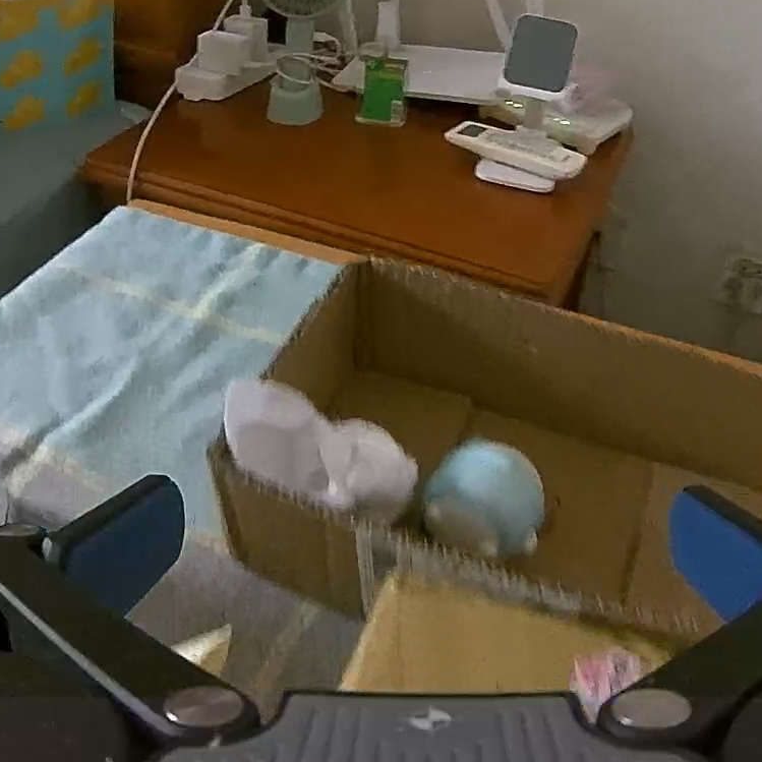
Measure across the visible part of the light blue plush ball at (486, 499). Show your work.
Physical size: about 4.8 cm
Endpoints: (425, 479), (544, 519)
Size in the image = sqrt((544 - 425)^2 + (519 - 479)^2) = 126 px
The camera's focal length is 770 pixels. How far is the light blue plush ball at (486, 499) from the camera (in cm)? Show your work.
Distance = focal length * physical size / size in the image = 770 * 4.8 / 126 = 29.3 cm
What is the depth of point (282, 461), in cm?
25.2
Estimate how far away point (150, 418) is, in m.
0.352
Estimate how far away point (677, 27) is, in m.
0.812
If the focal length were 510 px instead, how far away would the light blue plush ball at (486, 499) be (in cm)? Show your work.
Distance = focal length * physical size / size in the image = 510 * 4.8 / 126 = 19.4 cm
